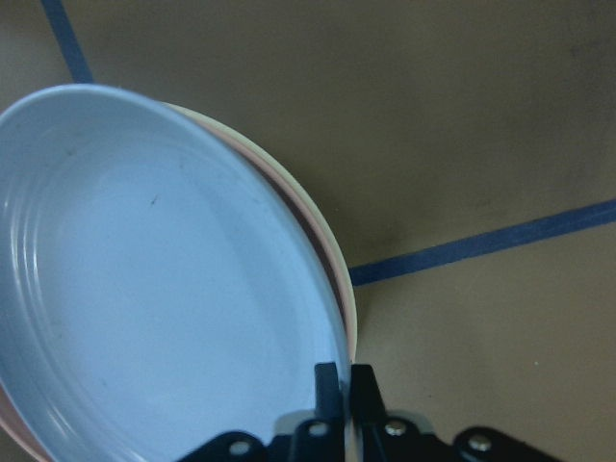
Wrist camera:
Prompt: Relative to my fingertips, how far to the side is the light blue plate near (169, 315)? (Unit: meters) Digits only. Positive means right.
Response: -0.072

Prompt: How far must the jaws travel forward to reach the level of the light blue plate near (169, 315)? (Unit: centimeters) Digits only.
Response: 3.4

